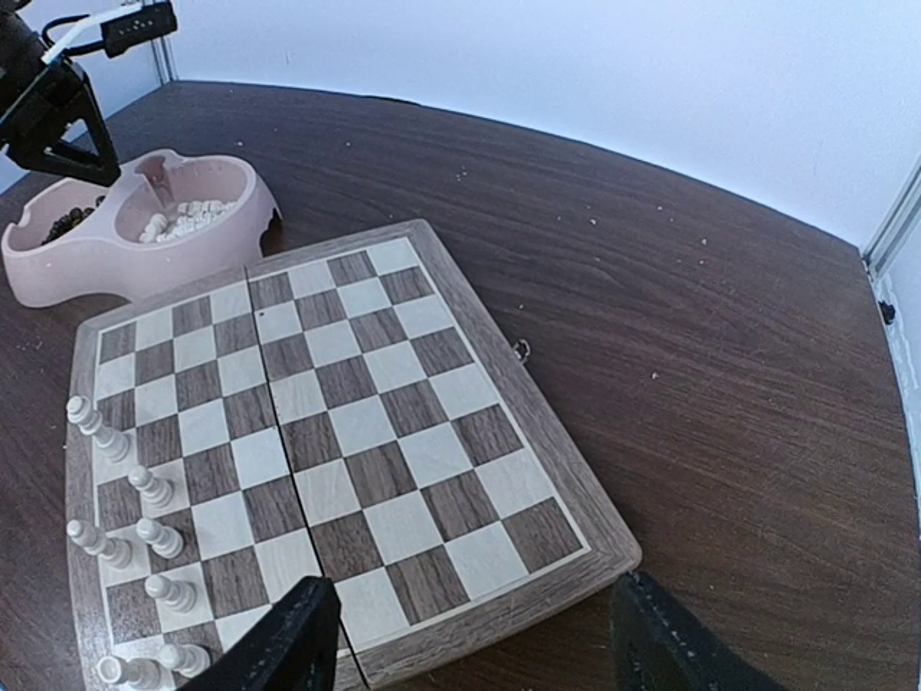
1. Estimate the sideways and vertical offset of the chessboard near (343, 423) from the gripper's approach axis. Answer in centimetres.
6.9 left and 5.5 down
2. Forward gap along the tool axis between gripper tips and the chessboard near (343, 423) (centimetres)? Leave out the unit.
15.2
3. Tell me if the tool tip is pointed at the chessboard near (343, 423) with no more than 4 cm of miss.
no
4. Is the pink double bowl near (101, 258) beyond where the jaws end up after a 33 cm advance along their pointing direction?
no
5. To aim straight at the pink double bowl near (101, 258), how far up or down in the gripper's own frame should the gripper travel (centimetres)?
2.1 up
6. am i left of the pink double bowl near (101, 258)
no
